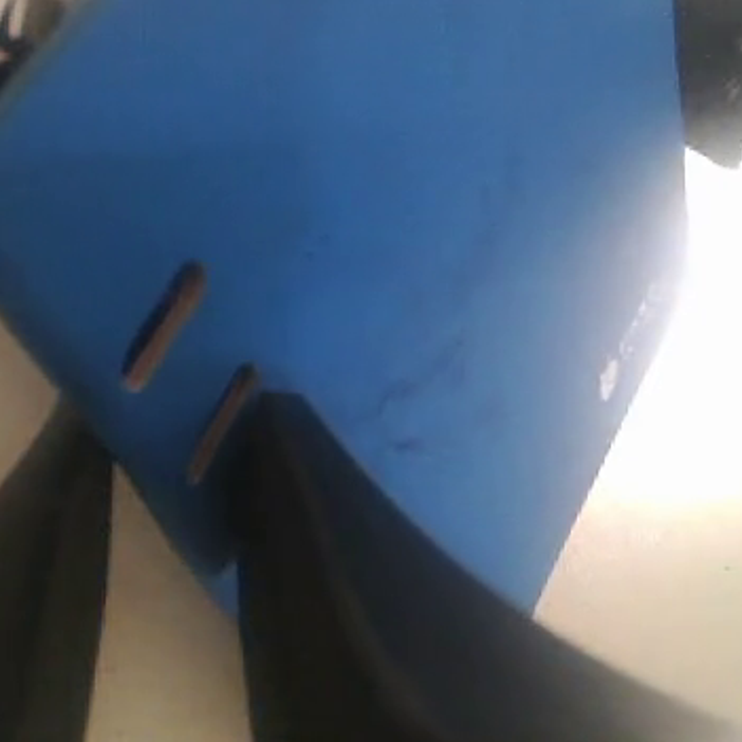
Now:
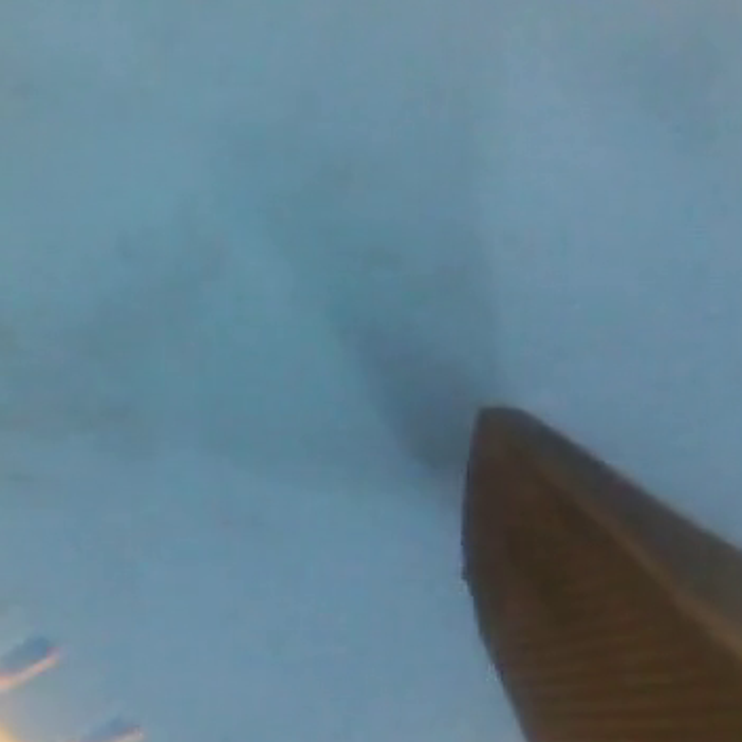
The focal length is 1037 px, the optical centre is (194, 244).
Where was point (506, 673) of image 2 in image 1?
on the gripper
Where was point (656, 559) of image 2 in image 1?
on the gripper
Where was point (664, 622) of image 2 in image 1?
on the gripper
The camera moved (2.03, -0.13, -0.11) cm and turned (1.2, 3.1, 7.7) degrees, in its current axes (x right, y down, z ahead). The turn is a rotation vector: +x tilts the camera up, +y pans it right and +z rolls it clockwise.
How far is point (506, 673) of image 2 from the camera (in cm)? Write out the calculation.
Same point in image 1: it moves with the camera, so can't triangulate
Depth by eye ≈ 11.2 cm
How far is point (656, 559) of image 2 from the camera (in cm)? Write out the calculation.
Same point in image 1: it moves with the camera, so can't triangulate
Depth by eye ≈ 8.6 cm
